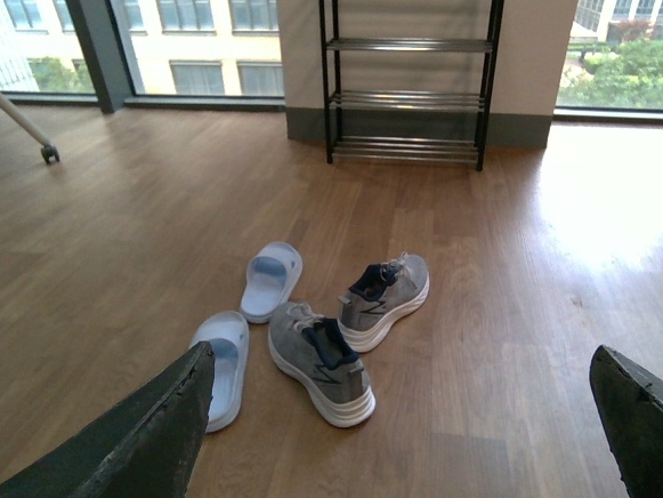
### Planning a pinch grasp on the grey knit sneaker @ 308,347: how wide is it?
Approximately 0.10 meters

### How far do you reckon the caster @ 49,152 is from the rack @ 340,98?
Approximately 1.02 meters

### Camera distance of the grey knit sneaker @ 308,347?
Approximately 0.71 meters

